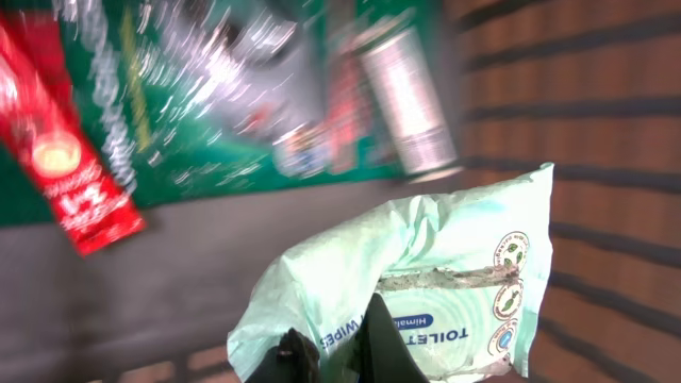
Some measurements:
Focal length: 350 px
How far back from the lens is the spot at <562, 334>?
20.0 cm
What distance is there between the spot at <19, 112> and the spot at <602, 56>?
28.8 cm
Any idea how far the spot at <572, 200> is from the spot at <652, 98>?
6.4 cm
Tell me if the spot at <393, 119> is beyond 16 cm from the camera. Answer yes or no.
yes
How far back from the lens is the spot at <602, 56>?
17.8 cm
